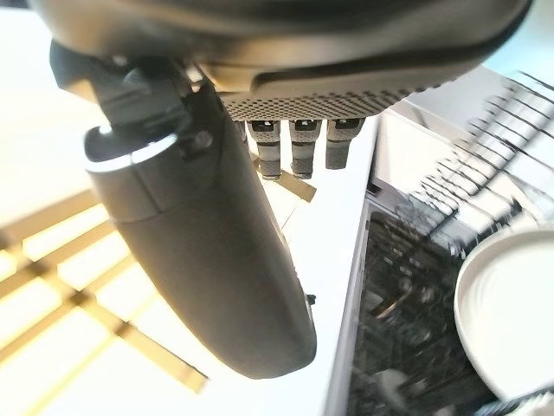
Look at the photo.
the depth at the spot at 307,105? Around 3.0 in.
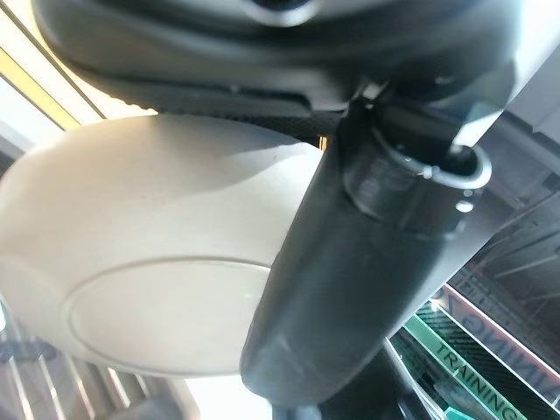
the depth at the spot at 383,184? Around 2.1 in.
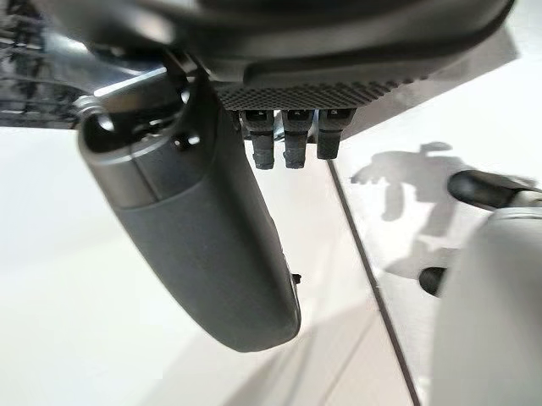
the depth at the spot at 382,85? Around 2.5 in.
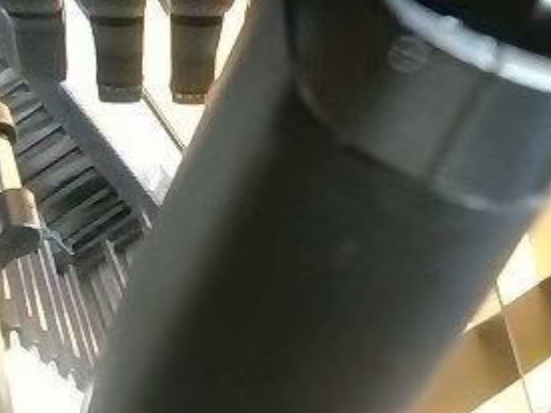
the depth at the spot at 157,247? Around 2.8 in.
